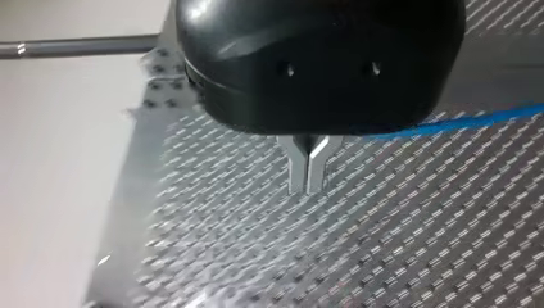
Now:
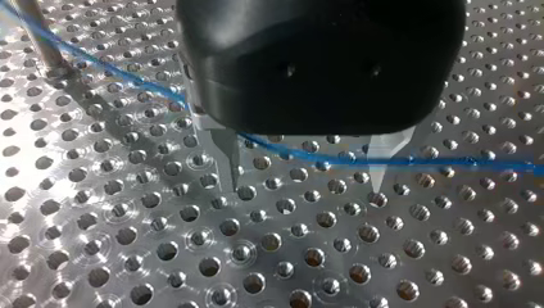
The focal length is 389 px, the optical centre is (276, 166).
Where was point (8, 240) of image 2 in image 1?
out of view
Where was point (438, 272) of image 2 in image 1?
out of view
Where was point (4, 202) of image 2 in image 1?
out of view
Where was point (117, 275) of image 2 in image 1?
out of view
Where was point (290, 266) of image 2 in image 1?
out of view
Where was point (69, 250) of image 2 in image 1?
out of view
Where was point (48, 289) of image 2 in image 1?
out of view
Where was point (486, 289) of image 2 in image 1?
out of view
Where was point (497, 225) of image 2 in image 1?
out of view
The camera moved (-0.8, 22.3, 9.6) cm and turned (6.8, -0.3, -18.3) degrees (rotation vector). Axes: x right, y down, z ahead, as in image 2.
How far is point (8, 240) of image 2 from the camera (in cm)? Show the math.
In image 1: out of view, so can't triangulate
Depth by eye ~ 17.0 cm
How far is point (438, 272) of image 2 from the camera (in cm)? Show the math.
In image 1: out of view, so can't triangulate
Depth by eye ~ 16.8 cm
